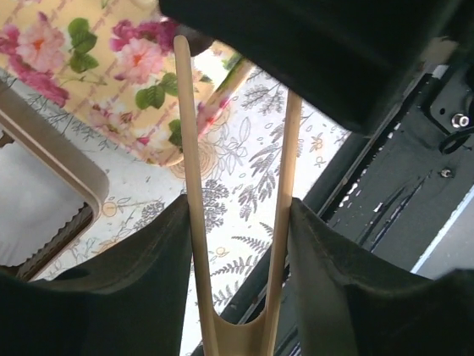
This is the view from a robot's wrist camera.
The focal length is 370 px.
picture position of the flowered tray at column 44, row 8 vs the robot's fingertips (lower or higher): higher
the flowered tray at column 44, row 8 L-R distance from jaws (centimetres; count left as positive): +13.4
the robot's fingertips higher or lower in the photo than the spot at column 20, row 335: higher
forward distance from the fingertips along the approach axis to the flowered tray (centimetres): 15.0
